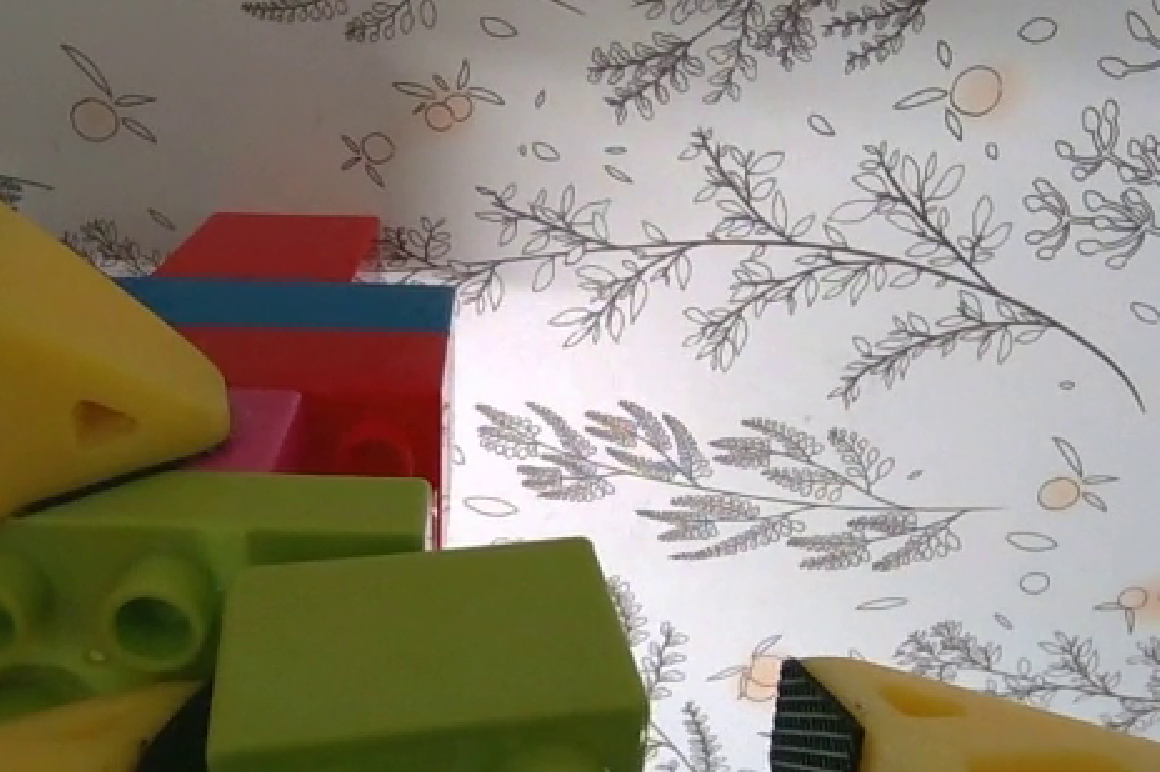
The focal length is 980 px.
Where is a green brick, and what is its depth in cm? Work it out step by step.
Position in the image: (431, 718)
Endpoints: (211, 738), (643, 738)
Size in pixels = 643 − 211 = 432 px
Real size ≈ 3.3 cm
Distance = focal length × real size / size in pixels = 980 × 3.3 / 432 = 7.5 cm
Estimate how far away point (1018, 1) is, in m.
0.169
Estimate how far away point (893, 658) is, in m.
0.222
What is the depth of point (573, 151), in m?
0.180
